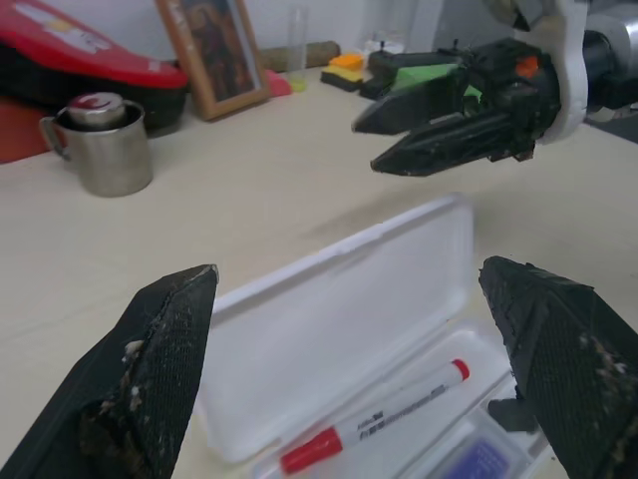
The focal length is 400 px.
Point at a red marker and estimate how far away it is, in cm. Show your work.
Pixel: (369, 423)
Endpoints: (369, 408), (382, 432)
Size in the image = sqrt((382 - 369)**2 + (432 - 408)**2) = 27 px
Real size ~ 1.5 cm
Distance from the camera = focal length * real size / size in the image = 400 * 1.5 / 27 = 22.2 cm
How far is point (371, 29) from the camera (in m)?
0.802
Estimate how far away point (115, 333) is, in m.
0.067
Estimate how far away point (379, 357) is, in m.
0.250
